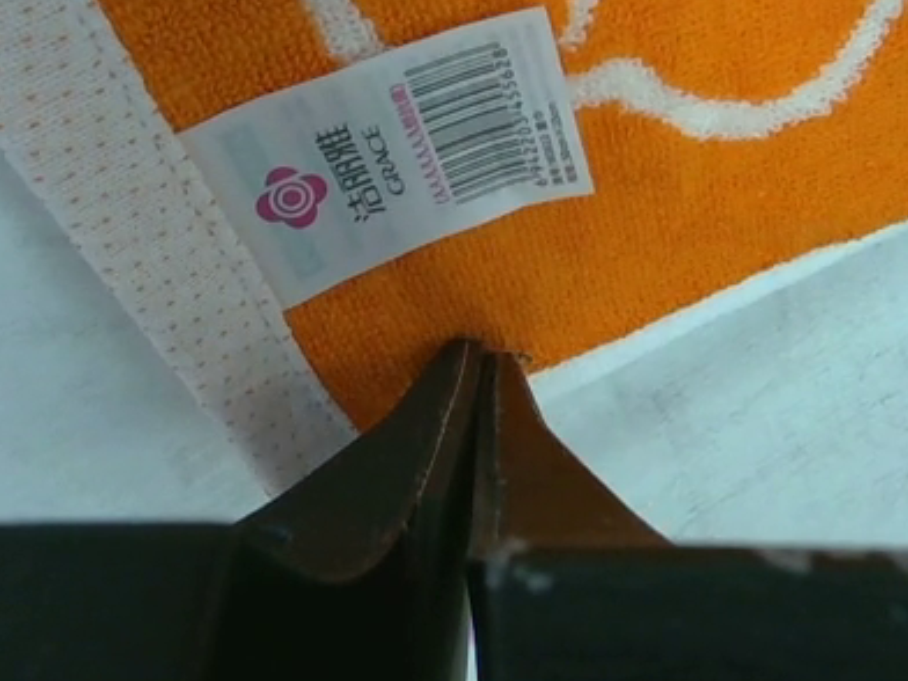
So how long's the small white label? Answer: Roughly 4.9 cm at its longest.
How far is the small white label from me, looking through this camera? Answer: About 12.2 cm.
